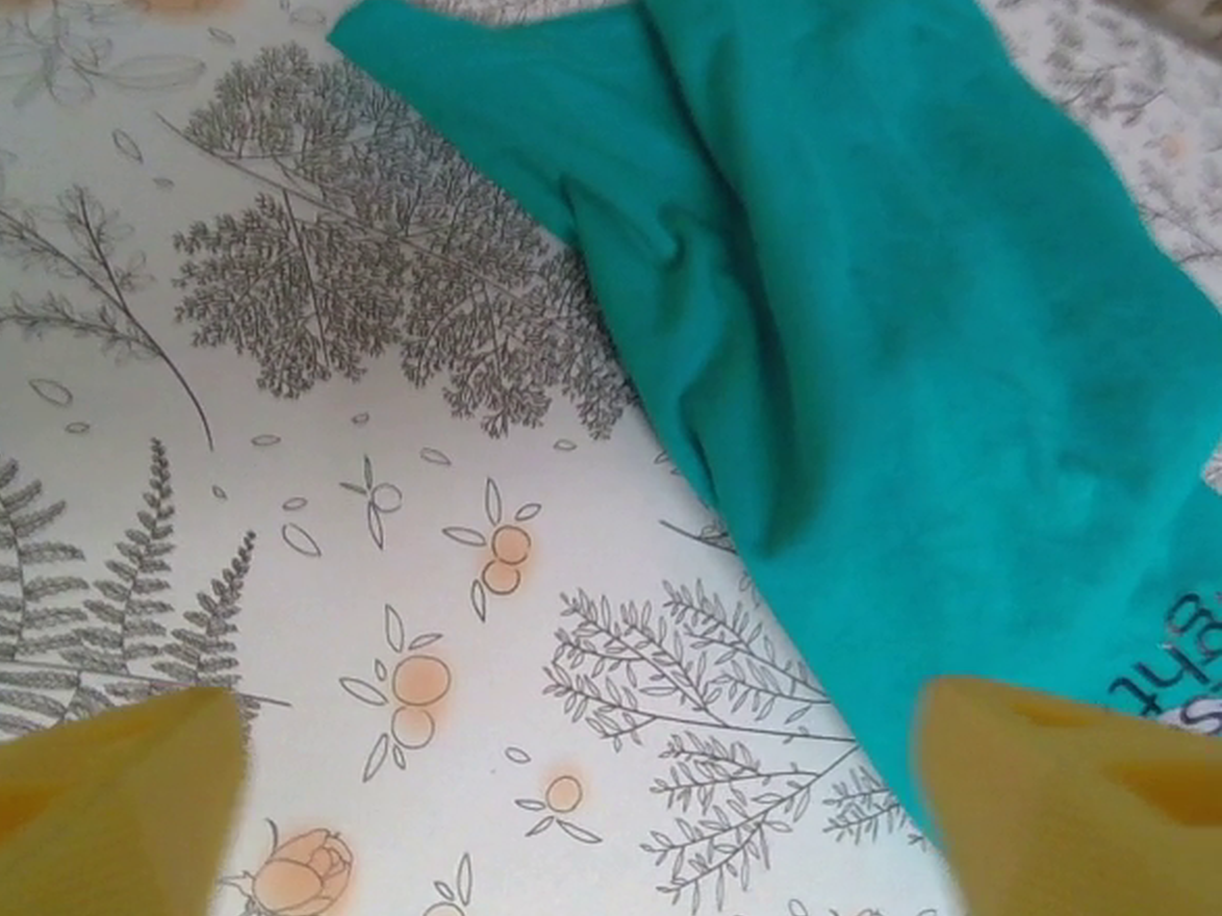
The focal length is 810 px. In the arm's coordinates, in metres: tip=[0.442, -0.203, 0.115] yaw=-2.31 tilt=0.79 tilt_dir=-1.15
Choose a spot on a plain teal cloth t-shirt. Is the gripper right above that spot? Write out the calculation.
Plain teal cloth t-shirt: pixel (914, 346)
Spot straight below the gripper: (415, 678)
Error right in the image ~ 0.102 m
Error up in the image ~ 0.071 m
Image right, in the arm's axes = (cos(yaw), sin(yaw)) = (cos(-2.31), sin(-2.31)) = (-0.674, -0.739)
Image up, in the arm's axes = (-sin(yaw), cos(yaw)) = (0.739, -0.674)
Move = error right * image right + error up * image up = 0.102 * (-0.674, -0.739) + 0.071 * (0.739, -0.674) = (-0.016, -0.123) m
New position = tip + move = (0.442, -0.203) + (-0.016, -0.123) = (0.426, -0.326) m
Length of the move = sqrt((-0.016)**2 + (-0.123)**2) = 0.124 m
Lined up (within 0.02 m)? 0.124 >= 0.02, so no
